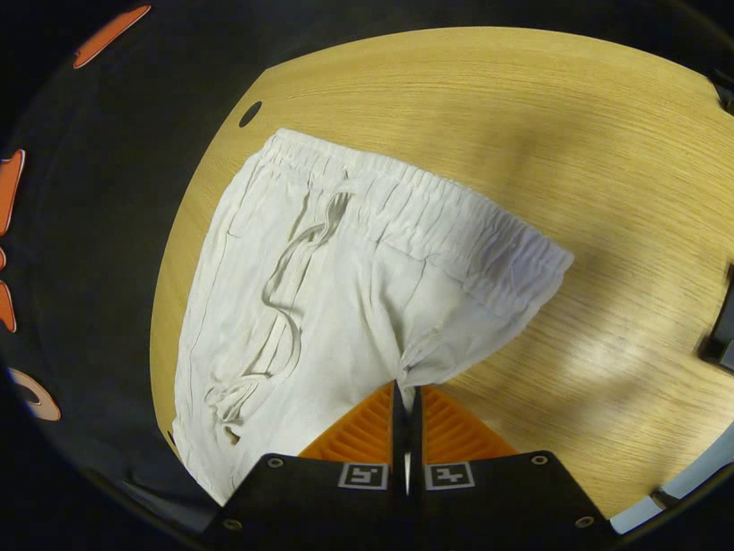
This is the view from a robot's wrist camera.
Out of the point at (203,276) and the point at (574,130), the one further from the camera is the point at (203,276).
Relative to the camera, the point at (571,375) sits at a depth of 10.0 cm.
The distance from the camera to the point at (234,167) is 35.5 cm.
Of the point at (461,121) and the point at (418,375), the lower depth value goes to the point at (418,375).
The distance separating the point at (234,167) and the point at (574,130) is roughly 40.3 cm.
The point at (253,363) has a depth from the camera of 22.5 cm.
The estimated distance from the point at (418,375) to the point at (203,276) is 29.0 cm.
